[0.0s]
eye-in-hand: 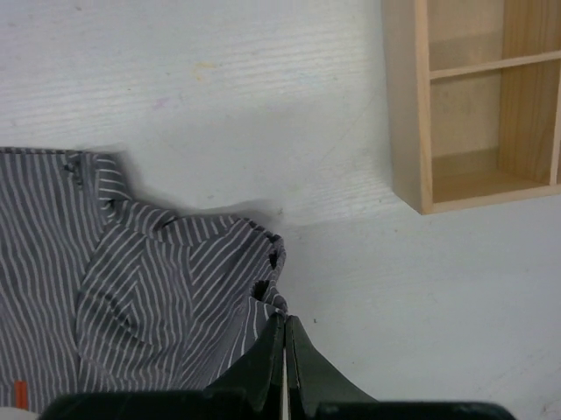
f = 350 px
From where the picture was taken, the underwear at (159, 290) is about 264 millimeters away.
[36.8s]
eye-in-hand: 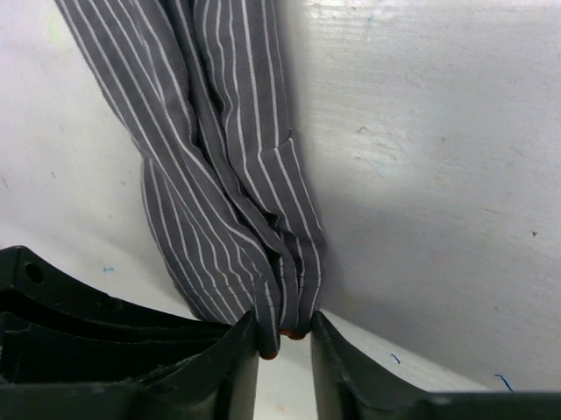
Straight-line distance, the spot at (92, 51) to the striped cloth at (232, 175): 75 millimeters.
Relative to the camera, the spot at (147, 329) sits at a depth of 134 millimeters.
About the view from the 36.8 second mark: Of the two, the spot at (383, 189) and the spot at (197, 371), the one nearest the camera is the spot at (197, 371).
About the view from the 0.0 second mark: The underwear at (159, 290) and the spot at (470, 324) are 294 millimeters apart.
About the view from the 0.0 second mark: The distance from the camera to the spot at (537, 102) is 200 millimeters.
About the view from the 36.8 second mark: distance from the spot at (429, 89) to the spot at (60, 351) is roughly 138 millimeters
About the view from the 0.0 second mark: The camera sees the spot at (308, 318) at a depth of 326 millimeters.
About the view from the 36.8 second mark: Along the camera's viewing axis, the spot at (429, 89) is 98 millimeters out.
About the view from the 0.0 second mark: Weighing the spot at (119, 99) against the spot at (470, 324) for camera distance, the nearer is the spot at (119, 99).
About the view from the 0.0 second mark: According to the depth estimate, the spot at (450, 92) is 225 millimeters from the camera.
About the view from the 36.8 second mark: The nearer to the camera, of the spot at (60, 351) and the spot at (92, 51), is the spot at (60, 351).
